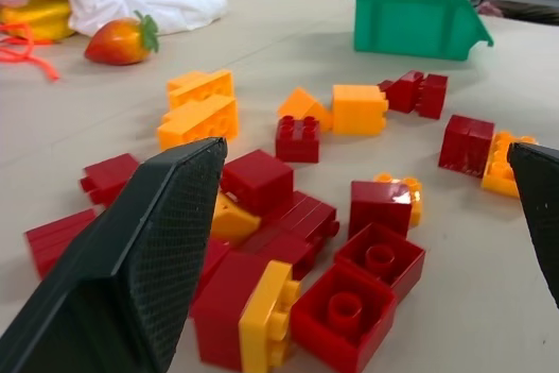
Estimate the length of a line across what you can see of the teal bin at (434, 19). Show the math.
Actual size ≈ 16.1 cm
Edges: (355, 14), (482, 22)
Apparent size = sqrt((482 - 355)^2 + (22 - 14)^2) = 127 px
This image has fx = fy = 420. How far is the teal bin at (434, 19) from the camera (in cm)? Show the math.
Depth = focal length * actual size / apparent size = 420 * 16.1 / 127 = 53.2 cm
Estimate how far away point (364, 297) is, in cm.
17.6
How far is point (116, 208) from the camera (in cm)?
6.5
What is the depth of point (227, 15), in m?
0.709
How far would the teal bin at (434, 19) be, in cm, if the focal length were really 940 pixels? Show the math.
Depth = focal length * actual size / apparent size = 940 * 16.1 / 127 = 119.2 cm
